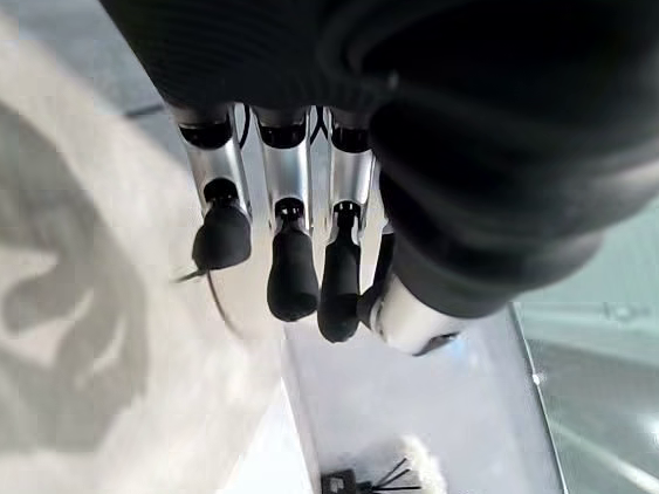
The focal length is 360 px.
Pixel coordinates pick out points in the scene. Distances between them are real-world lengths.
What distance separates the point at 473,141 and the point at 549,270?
0.027 metres

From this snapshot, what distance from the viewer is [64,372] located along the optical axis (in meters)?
0.156

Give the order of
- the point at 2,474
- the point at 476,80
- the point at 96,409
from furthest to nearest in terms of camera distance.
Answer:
the point at 96,409, the point at 2,474, the point at 476,80

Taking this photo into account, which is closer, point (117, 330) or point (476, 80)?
point (476, 80)

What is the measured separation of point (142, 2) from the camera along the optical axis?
5.9 cm

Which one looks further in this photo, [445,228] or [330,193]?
[330,193]

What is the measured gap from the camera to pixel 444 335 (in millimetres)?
93

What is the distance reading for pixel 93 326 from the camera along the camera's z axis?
173 millimetres

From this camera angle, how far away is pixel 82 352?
16.6cm

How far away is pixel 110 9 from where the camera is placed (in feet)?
0.206

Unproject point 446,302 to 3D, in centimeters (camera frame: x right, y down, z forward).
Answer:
(2.5, 1.2, 7.7)

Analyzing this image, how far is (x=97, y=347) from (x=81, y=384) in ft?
0.060

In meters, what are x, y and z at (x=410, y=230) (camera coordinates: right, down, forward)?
(0.015, -0.003, 0.069)

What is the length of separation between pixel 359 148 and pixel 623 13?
9.1cm

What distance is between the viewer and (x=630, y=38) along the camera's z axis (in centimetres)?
3.9

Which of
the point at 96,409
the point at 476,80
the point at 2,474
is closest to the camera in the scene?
the point at 476,80

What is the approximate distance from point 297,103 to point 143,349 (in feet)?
0.582

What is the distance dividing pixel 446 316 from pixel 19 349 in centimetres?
16.1

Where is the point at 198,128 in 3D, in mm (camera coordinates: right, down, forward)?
(-41, -37, 115)

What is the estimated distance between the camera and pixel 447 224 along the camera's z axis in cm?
6.3

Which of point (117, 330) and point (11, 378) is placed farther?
point (117, 330)

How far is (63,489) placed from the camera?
0.465 ft

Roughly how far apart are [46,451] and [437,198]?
17.6cm
